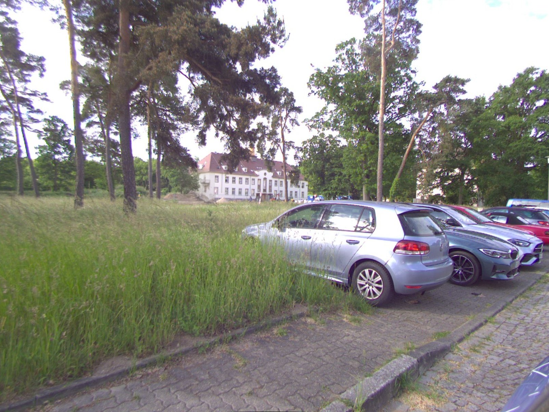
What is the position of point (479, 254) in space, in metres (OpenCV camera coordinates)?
(3.74, 0.85, 6.30)

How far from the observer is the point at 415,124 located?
171 ft

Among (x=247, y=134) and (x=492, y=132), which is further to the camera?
(x=492, y=132)

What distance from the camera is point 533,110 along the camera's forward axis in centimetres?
6565

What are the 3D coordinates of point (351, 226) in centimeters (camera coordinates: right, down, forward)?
(126, 32, 561)

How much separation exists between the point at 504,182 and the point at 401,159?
19.1 m

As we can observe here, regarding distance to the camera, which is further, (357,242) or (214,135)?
(214,135)

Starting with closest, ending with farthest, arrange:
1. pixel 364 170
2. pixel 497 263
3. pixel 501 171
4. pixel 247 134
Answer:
pixel 497 263, pixel 247 134, pixel 364 170, pixel 501 171

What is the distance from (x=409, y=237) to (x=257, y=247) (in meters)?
2.11

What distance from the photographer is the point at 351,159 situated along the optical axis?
55.1 metres

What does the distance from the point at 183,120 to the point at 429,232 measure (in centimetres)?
541

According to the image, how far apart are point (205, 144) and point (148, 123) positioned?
7.15 ft

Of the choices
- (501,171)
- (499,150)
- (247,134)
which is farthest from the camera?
(499,150)

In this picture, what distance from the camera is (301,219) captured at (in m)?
4.95

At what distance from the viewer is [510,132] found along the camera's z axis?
69.0m

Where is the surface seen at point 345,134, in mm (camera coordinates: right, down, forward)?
(10929, -10671, 52799)

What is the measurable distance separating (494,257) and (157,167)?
46.4 metres

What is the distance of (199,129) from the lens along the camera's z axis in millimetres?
13053

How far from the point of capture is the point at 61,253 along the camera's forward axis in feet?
11.4

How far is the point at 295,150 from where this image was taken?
6408cm

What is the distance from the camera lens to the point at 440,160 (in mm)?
51237

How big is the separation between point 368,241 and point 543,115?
3429 inches
